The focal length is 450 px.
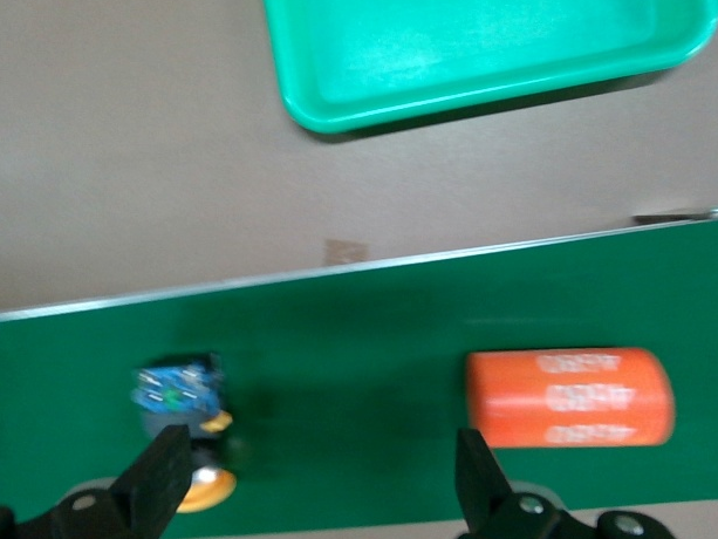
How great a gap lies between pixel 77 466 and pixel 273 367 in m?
0.14

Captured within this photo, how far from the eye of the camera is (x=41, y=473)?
0.27 metres

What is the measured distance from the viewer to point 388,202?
0.999ft

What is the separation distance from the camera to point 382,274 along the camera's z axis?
0.24 meters

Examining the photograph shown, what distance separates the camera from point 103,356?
0.845 feet

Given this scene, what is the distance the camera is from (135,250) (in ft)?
1.06

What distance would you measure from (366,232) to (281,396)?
121mm

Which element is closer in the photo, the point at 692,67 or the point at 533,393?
the point at 533,393

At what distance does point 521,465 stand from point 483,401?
2.24 inches

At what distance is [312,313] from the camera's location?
0.803ft

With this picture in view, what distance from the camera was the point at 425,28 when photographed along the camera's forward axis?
28.7cm

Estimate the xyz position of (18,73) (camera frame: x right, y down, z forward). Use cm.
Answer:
(-23.9, -13.7, 31.6)

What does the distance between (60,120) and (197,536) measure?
29.2 centimetres

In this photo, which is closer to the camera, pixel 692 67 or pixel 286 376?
pixel 286 376

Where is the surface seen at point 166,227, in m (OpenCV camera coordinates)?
(-0.136, -0.029, 0.320)

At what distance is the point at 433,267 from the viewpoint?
23.7 cm

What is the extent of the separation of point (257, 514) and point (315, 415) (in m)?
0.07

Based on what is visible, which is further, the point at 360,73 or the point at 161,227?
the point at 161,227

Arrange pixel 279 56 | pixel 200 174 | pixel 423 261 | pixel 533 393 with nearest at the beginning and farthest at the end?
pixel 533 393, pixel 423 261, pixel 279 56, pixel 200 174

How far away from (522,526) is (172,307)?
21.0 cm

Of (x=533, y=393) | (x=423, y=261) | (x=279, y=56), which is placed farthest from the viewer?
(x=279, y=56)

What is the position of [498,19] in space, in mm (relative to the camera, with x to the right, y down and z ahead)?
(87, -156, 283)

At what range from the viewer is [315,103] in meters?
0.29
